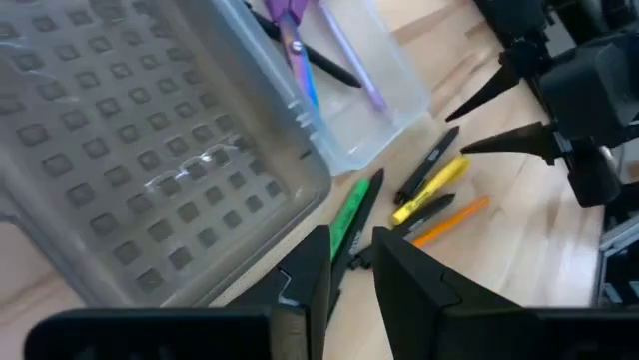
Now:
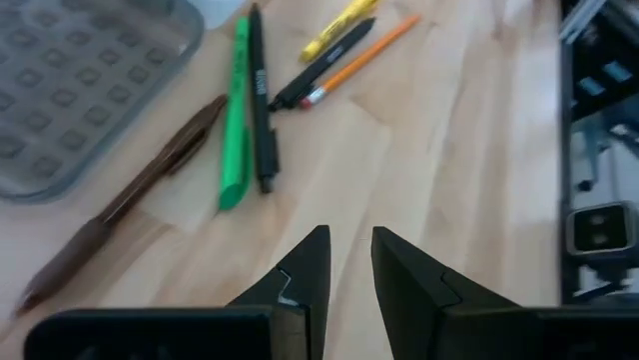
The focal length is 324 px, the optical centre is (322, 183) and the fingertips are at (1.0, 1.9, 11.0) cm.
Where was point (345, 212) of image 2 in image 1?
out of view
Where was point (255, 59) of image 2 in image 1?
[358, 220]
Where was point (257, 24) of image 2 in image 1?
[376, 185]
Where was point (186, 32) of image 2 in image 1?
[315, 180]
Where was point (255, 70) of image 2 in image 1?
[354, 230]
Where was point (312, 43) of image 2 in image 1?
[401, 210]
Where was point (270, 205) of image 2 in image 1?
out of view
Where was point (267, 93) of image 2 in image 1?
[353, 253]
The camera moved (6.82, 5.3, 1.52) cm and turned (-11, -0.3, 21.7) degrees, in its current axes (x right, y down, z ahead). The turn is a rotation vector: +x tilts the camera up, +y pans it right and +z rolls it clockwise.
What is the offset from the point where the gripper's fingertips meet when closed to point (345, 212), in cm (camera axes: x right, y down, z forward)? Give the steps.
In image 1: out of view, so can't triangulate
Depth by eye ≈ 21.6 cm
Right of the camera = (x - centre x) × depth / focal length = (345 - 322) × 21.6 / 324 = 1.5 cm
Down from the camera = (y - centre y) × depth / focal length = (212 - 183) × 21.6 / 324 = 1.9 cm
From the fingertips = (right, down, depth) - fingertips = (1.5, 1.9, 21.6) - (1.0, 1.9, 11.0) = (0.5, 0.0, 10.6) cm
Is that point where the fingertips would close? no
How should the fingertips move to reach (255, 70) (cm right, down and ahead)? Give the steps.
In image 1: (354, 230)
Lens distortion: small
Corrected for the turn = (354, 230) rotated by (11, 0.3, -21.7) degrees = (359, 154)
Parallax in x = 359 - 255 = 104 px
Pixels from centre = 359 - 322 = 37 px
Depth = (focal length × move right - pixels from centre × move ahead) / parallax = (324 × 6.82 - 37 × 1.52) / 104 = (2209.68 - 56.24) / 104 = 2153.44 / 104 = 20.7 cm
Right of the camera = (x - centre x) × depth / focal length = (255 - 322) × 20.7 / 324 = -4.3 cm
Down from the camera = (y - centre y) × depth / focal length = (70 - 183) × 20.7 / 324 = -7.2 cm
From the fingertips = (right, down, depth) - fingertips = (-4.3, -7.2, 20.7) - (1.0, 1.9, 11.0) = (-5.3, -9.1, 9.7) cm
Is that point where the fingertips would close? no
